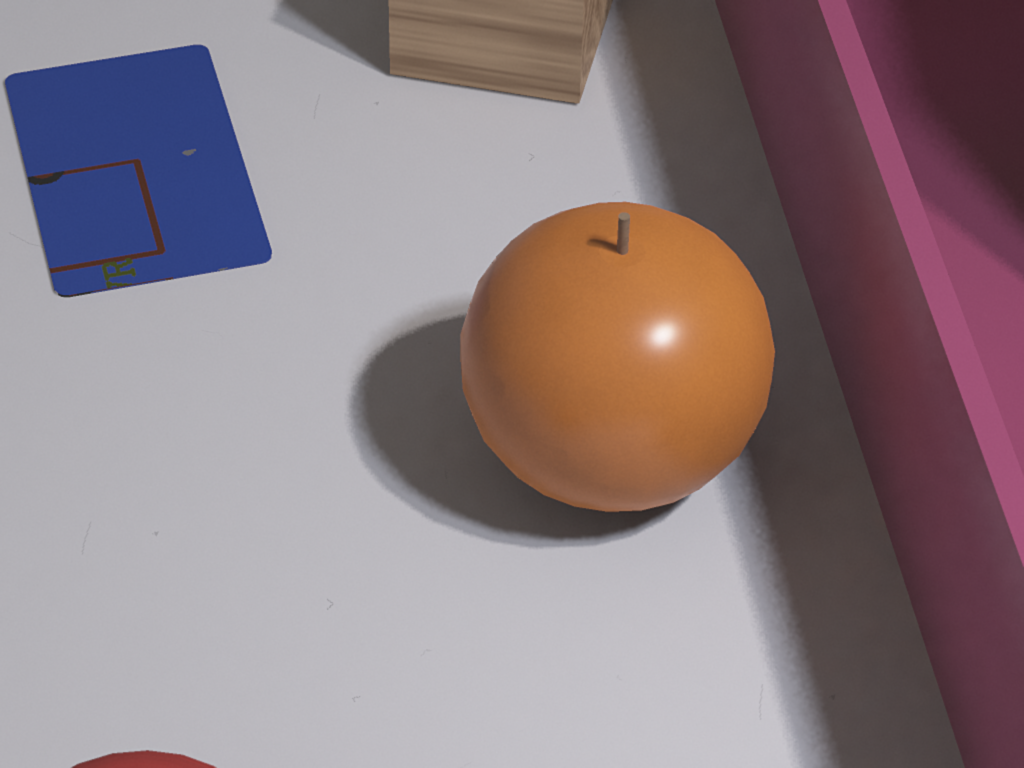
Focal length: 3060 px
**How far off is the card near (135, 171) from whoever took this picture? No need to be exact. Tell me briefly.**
Maybe 773mm.

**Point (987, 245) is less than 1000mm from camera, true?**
Yes.

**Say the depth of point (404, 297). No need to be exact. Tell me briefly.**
The camera is 744mm from point (404, 297).

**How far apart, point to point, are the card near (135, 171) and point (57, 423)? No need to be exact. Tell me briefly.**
The distance is about 88mm.

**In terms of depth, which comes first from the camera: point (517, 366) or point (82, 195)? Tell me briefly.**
Pretty sure it's point (517, 366).

